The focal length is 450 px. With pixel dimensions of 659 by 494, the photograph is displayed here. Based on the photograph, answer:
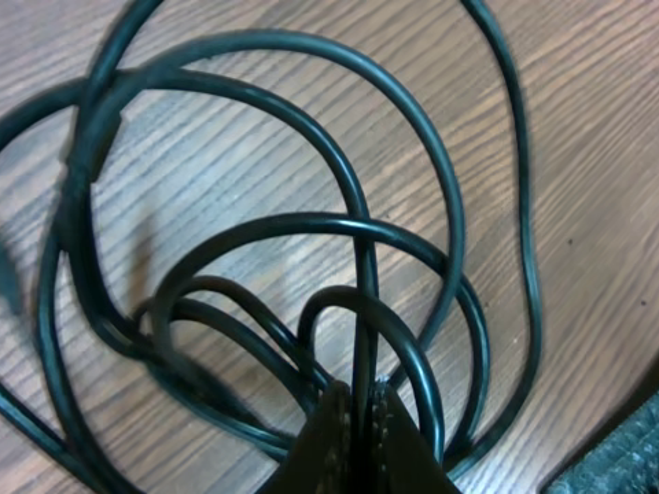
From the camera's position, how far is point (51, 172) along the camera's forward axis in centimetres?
23.3

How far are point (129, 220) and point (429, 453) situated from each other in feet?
0.706

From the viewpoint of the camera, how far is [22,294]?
0.224 metres

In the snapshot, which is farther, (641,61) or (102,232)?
(641,61)

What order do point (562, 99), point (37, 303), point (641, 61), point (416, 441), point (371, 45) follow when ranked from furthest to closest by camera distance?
point (641, 61) > point (562, 99) > point (371, 45) > point (37, 303) > point (416, 441)

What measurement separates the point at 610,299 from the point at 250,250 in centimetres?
25.7

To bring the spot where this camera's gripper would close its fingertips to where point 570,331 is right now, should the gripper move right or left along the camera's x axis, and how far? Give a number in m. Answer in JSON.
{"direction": "right", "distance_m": 0.160}

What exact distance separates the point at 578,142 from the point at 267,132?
0.229 m

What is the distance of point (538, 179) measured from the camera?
30.4 cm

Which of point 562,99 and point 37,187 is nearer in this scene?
point 37,187

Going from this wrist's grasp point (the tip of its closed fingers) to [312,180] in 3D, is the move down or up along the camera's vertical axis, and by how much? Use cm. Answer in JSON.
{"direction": "up", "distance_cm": 7.3}

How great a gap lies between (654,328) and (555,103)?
0.185 meters

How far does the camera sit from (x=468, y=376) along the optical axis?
274mm

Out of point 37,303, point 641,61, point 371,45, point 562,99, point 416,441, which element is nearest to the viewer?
point 416,441

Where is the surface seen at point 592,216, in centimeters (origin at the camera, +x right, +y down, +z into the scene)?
(19.4, -2.3, 31.2)

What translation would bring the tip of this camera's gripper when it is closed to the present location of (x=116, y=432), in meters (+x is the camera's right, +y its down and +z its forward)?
(-0.111, 0.057, 0.131)

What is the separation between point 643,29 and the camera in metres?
0.349

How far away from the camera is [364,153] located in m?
0.275

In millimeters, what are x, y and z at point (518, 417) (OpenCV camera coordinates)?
(122, 111, 278)

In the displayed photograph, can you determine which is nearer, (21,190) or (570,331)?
(21,190)

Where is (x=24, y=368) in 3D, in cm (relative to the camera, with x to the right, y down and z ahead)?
(-14.2, 5.7, 22.0)

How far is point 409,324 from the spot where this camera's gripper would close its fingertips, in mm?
180

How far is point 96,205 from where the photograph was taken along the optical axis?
0.236 meters

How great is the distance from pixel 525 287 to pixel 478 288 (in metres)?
0.036

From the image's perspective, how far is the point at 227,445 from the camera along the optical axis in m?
0.236

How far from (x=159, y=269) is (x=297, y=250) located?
72 millimetres

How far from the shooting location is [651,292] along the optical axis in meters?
0.318
